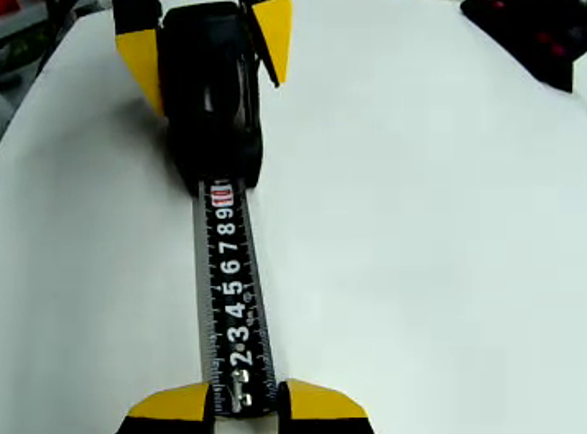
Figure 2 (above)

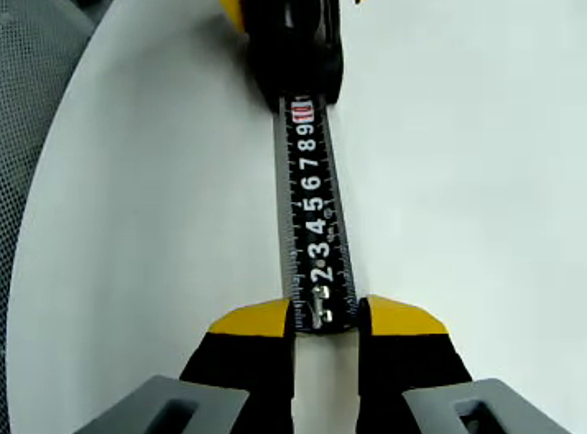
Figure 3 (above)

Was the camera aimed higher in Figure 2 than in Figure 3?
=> yes
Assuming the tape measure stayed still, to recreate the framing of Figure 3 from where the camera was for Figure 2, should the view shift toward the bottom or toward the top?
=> toward the bottom
